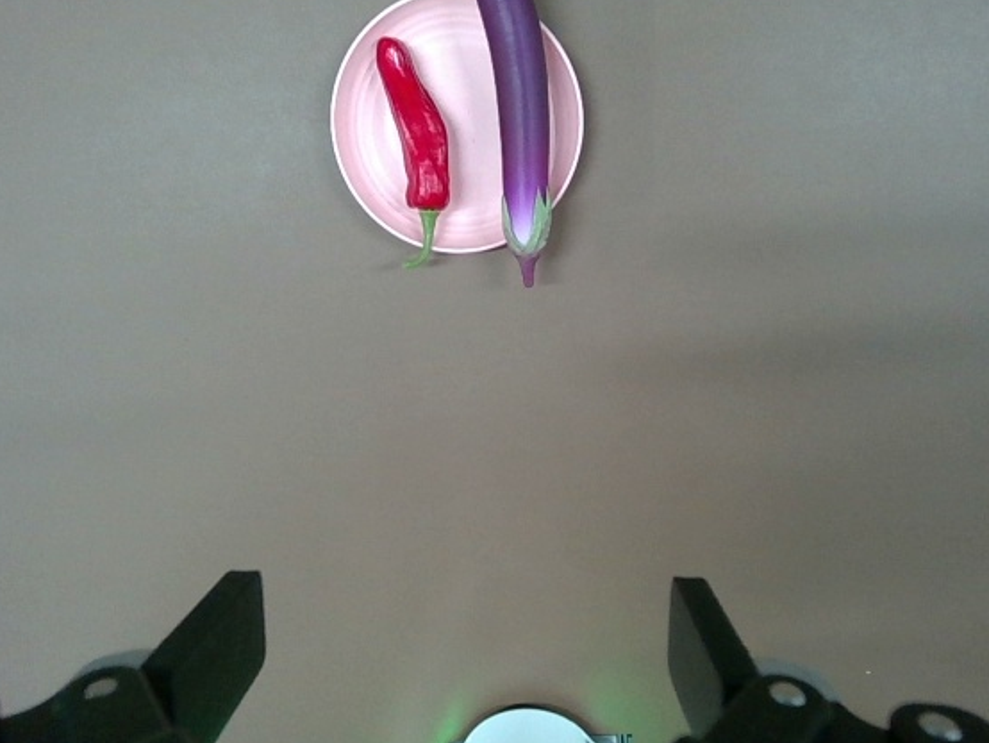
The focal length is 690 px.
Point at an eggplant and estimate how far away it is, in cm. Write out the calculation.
Location: (515, 90)
Opposite edges: (499, 107), (549, 100)
Span in pixels = √((549 − 499)² + (107 − 100)²) = 50 px
Actual span ≈ 3.6 cm
Distance from the camera = focal length × actual span / span in pixels = 690 × 3.6 / 50 = 49.7 cm
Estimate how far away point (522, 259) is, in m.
0.537
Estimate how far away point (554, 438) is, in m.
0.623
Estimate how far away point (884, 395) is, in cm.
60.2
